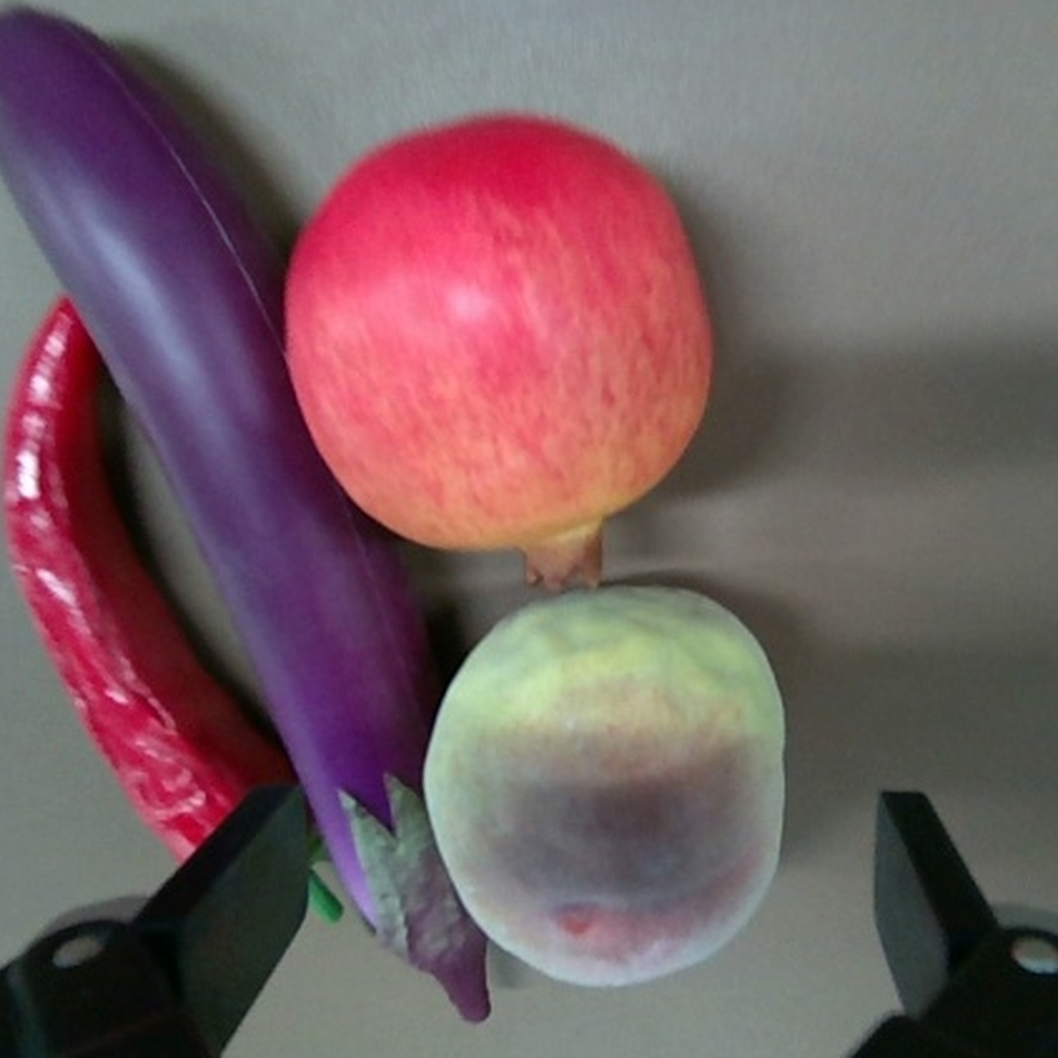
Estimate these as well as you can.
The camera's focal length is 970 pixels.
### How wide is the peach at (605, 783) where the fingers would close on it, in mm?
Approx. 69 millimeters.

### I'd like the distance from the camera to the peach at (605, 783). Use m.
Approx. 0.169 meters.

